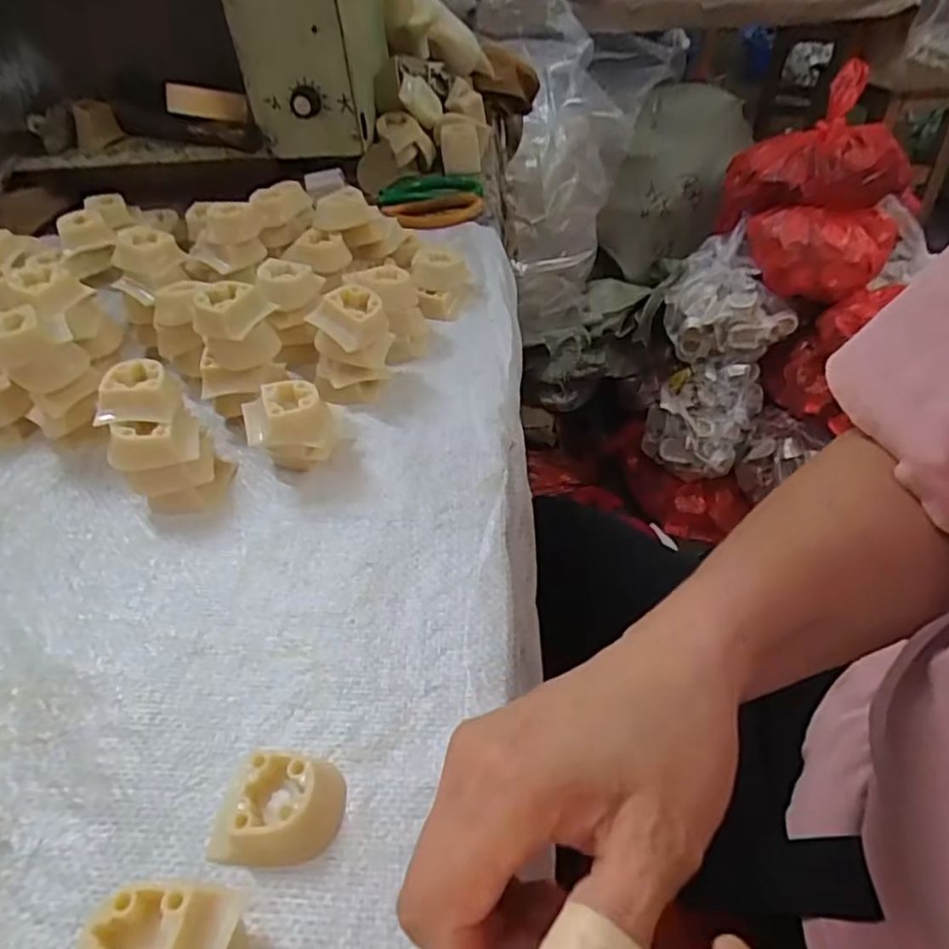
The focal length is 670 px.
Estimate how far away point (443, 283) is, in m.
0.482
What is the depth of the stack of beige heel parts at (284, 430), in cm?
37.7
